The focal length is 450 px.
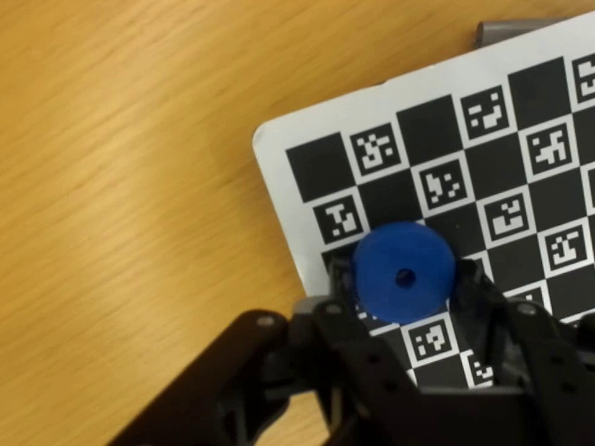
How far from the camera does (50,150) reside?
0.583 feet

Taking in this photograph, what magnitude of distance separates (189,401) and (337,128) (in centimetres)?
10.0

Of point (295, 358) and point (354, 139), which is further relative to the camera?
point (354, 139)

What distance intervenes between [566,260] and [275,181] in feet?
0.381

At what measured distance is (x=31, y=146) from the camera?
0.582 feet

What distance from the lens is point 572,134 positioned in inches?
6.22

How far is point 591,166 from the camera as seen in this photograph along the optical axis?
162 mm

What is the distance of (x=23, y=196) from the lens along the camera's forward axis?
18.2cm

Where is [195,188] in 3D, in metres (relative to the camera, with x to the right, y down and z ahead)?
(-0.040, -0.014, 0.181)

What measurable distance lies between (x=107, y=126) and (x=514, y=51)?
0.148 m

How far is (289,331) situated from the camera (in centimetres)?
12.4

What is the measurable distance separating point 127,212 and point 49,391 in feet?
0.287

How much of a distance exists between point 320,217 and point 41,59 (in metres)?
0.116

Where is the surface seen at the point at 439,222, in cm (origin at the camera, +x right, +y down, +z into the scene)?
(5.2, 0.0, 16.6)

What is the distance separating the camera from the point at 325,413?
0.115 meters

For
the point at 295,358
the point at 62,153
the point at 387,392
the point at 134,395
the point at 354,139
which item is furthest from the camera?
the point at 134,395

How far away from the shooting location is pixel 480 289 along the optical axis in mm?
140

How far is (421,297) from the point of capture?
163 millimetres

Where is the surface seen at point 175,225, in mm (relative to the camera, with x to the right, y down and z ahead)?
(-49, 1, 184)

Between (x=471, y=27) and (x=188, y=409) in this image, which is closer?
(x=188, y=409)

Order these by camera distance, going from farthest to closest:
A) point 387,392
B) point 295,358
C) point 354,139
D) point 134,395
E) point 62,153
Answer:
1. point 134,395
2. point 62,153
3. point 354,139
4. point 295,358
5. point 387,392

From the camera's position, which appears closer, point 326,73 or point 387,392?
point 387,392

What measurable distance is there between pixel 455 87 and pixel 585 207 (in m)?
0.069
